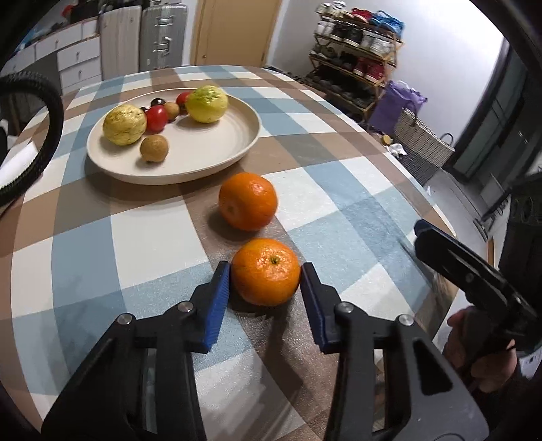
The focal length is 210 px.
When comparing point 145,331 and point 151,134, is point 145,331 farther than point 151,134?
No

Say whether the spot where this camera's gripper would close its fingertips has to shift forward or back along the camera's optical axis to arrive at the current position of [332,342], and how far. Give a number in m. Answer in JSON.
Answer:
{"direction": "back", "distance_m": 0.066}

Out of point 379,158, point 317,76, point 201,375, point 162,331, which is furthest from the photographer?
point 317,76

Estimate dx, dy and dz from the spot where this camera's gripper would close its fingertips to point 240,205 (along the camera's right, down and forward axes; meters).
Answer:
(-0.019, -0.041, 0.023)

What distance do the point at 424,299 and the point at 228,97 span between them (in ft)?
1.265

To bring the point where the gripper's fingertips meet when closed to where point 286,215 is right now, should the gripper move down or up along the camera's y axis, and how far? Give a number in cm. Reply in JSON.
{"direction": "up", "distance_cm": 3.3}

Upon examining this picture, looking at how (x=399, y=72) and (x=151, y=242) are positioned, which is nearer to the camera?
(x=151, y=242)

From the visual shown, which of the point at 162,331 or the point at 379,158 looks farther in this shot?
the point at 379,158

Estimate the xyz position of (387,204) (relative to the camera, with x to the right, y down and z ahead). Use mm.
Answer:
(172, -13, 258)

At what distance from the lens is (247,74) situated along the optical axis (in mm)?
502

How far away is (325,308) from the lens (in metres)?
0.080

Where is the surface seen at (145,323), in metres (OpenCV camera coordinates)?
(-0.050, 0.046, 0.067)

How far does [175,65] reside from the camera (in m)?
1.369

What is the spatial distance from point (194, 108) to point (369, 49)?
171.1cm

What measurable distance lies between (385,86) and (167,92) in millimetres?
1783

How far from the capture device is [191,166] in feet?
0.691

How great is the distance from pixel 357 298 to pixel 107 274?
8.31 inches

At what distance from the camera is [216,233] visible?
0.566ft

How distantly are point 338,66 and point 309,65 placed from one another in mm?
727

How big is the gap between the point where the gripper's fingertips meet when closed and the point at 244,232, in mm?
54

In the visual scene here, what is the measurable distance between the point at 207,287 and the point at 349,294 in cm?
12.6

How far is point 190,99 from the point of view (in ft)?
0.770

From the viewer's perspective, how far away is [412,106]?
967 mm

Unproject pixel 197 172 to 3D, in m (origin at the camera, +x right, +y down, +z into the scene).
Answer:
(-0.059, -0.035, 0.171)

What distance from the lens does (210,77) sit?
0.438 metres

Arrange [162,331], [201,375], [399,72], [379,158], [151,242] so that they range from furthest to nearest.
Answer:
[399,72] → [379,158] → [151,242] → [201,375] → [162,331]

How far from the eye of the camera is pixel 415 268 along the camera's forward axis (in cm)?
19.6
